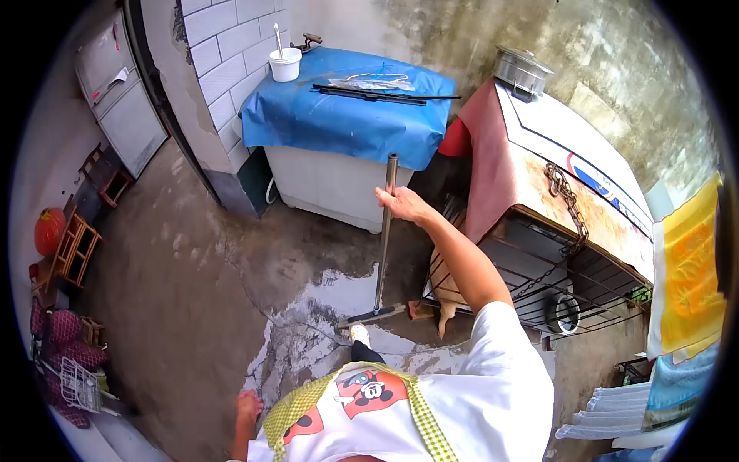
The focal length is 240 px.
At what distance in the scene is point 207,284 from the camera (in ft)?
3.738

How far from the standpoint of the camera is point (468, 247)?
375 millimetres

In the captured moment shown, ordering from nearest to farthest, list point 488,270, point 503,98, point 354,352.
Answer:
point 488,270
point 503,98
point 354,352

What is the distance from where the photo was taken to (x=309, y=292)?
127.9cm

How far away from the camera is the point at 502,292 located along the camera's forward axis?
0.342m

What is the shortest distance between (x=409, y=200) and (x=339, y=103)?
0.522m

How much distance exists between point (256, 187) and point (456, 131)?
1.185m

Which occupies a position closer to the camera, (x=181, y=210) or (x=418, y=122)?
(x=418, y=122)

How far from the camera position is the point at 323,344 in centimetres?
118.7

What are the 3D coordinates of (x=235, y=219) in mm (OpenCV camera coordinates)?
(-910, -137, 1388)

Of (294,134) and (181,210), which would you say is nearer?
(294,134)

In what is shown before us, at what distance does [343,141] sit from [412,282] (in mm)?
880

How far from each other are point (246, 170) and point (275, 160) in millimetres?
215

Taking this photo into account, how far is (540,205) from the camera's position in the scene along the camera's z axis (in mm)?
459

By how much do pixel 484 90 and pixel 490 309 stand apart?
3.392 feet

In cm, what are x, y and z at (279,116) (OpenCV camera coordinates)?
(-34.8, -46.5, 75.5)

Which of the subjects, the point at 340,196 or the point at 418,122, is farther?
the point at 340,196

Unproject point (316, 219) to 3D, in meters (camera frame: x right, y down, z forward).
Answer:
(-0.356, -0.131, 1.497)

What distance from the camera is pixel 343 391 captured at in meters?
0.255

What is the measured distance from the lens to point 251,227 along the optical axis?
1388 millimetres

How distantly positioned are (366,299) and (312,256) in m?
0.404

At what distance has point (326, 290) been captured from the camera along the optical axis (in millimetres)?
1294

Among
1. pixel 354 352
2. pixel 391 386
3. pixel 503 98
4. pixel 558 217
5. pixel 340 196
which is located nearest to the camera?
pixel 391 386
